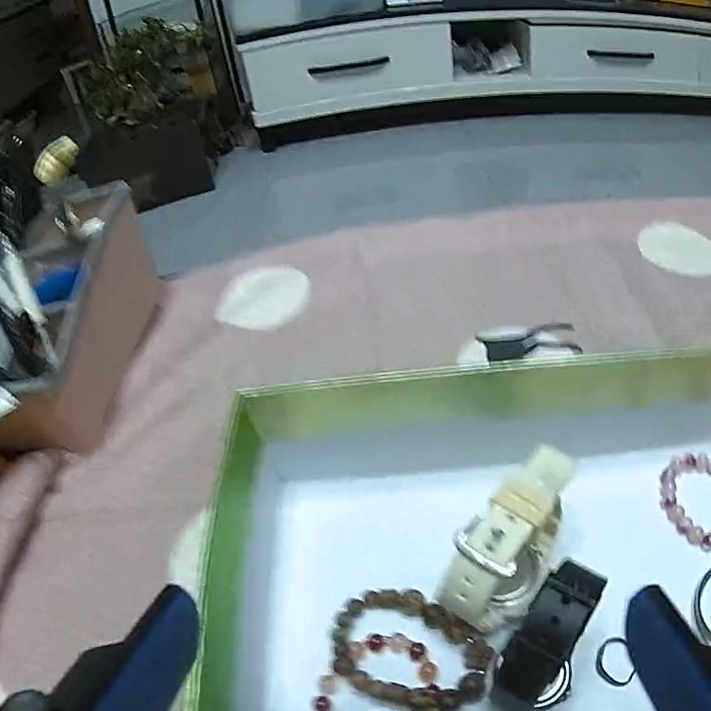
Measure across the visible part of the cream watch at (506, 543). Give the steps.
Actual span: about 7.7 cm
Edges: (466, 620), (556, 449)
Apparent span = sqrt((556 - 466)^2 + (620 - 449)^2) = 193 px
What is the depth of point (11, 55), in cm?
208.9
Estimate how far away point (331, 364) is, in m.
0.355
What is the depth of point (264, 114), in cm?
148.3
